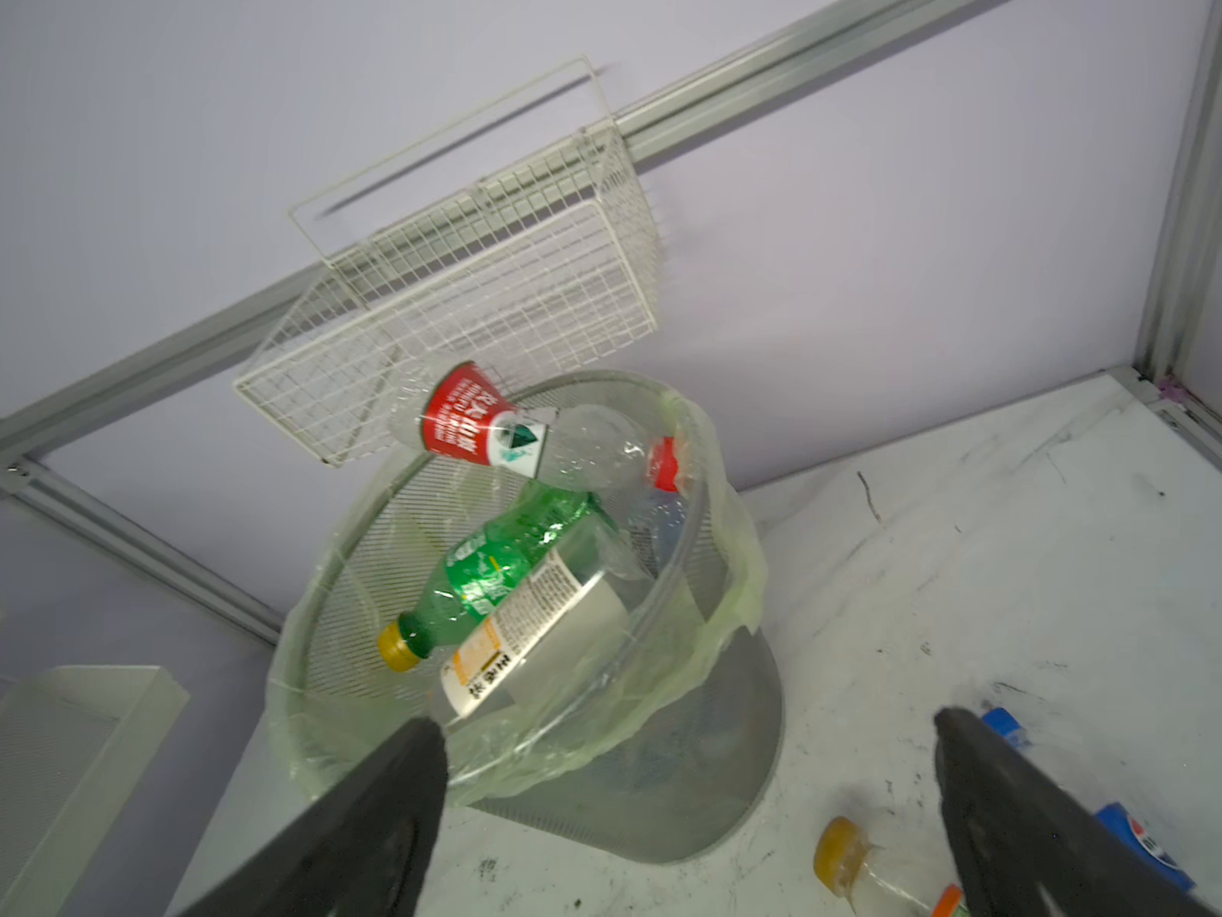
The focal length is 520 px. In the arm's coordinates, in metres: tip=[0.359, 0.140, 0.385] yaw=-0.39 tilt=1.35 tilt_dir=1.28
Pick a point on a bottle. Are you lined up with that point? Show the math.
Bottle: at (887, 883)
Spot straight below the gripper: below the image
Error right in the image ~ -0.007 m
Error up in the image ~ 0.041 m
Image right, in the arm's axes = (cos(yaw), sin(yaw)) = (cos(-0.39), sin(-0.39)) = (0.925, -0.380)
Image up, in the arm's axes = (-sin(yaw), cos(yaw)) = (0.380, 0.925)
Move = error right * image right + error up * image up = -0.007 * (0.925, -0.380) + 0.041 * (0.380, 0.925) = (0.009, 0.041) m
New position = tip + move = (0.359, 0.140) + (0.009, 0.041) = (0.368, 0.181) m
Distance to move = sqrt(0.009**2 + 0.041**2) = 0.042 m
Lined up (within 0.02 m)? 0.042 >= 0.02, so no
